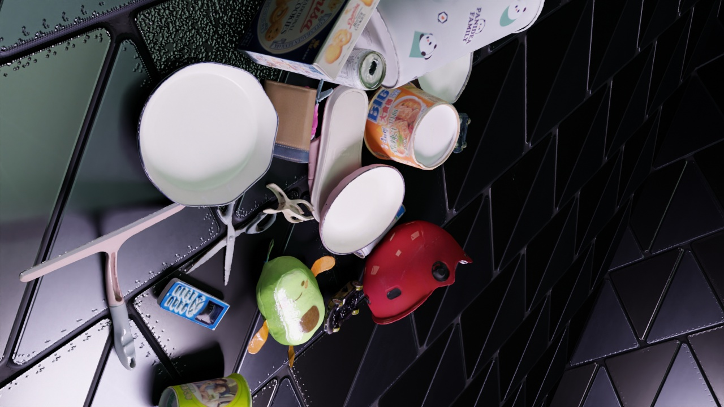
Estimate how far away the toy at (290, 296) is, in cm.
93.5
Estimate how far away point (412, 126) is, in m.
0.865
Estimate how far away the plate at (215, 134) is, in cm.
72.7
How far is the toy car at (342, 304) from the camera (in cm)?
104.6
